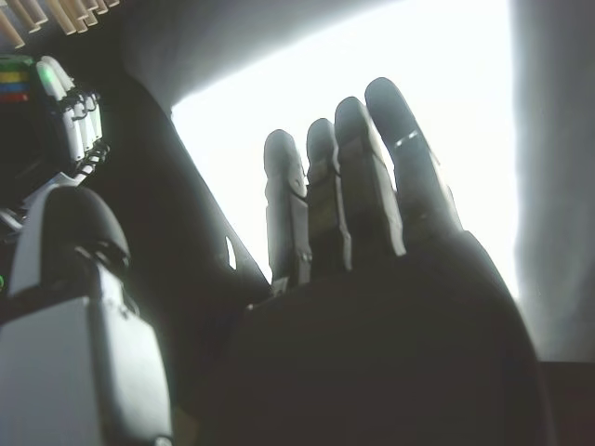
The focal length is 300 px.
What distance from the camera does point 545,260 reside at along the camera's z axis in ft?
2.36

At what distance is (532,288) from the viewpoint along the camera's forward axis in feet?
2.50

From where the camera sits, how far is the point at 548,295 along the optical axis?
773mm

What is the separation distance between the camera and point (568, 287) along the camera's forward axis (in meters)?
0.75

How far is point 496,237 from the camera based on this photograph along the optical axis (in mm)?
655

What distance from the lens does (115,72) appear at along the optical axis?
82.5 cm
